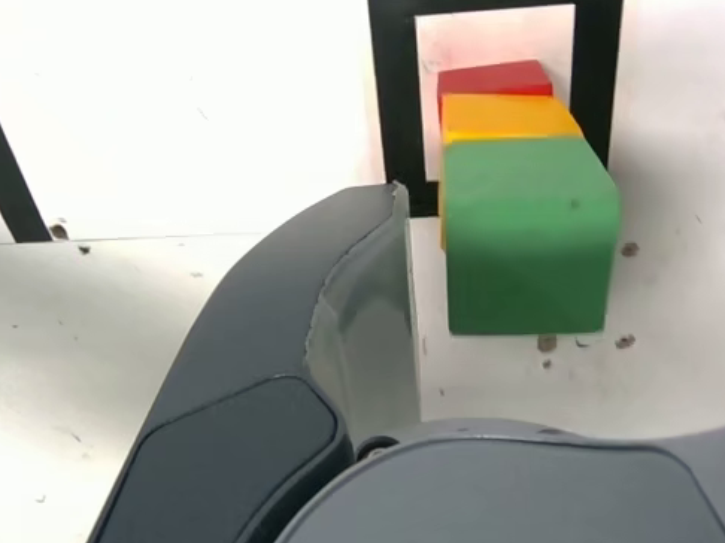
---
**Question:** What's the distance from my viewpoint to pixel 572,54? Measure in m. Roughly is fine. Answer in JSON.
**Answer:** {"value_m": 0.22}

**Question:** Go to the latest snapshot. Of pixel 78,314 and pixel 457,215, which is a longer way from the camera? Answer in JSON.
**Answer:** {"value": "pixel 78,314"}

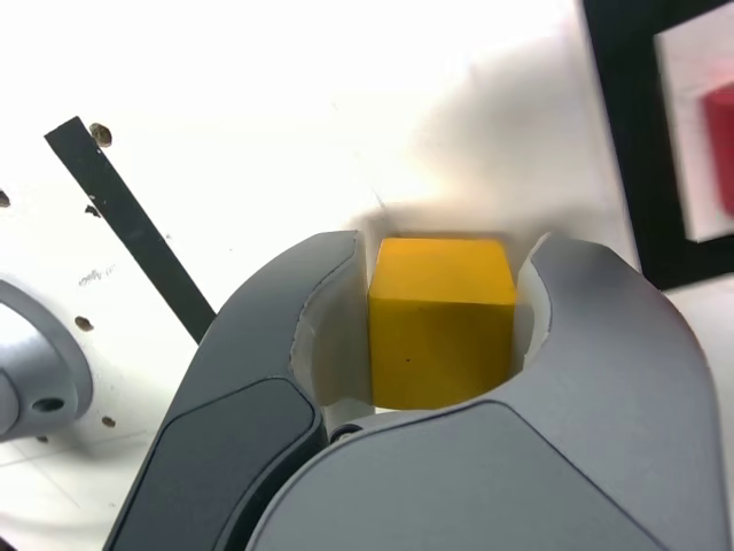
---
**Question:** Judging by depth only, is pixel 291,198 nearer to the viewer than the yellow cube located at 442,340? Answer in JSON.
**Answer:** {"value": false}

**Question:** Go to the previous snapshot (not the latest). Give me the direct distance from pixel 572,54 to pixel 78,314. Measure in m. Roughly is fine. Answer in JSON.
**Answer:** {"value_m": 0.28}

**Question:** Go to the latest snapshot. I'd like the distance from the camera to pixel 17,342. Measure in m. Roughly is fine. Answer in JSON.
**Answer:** {"value_m": 0.21}

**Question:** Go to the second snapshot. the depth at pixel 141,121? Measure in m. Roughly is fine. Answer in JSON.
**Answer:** {"value_m": 0.17}

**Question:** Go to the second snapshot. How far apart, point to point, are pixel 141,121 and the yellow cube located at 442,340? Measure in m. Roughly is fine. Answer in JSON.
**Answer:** {"value_m": 0.14}

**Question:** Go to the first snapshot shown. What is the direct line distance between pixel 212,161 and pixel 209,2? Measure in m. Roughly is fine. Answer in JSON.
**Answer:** {"value_m": 0.07}

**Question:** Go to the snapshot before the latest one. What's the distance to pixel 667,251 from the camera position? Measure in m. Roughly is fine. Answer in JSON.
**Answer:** {"value_m": 0.26}

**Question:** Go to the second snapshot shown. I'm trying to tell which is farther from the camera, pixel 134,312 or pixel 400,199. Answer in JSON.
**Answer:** {"value": "pixel 134,312"}

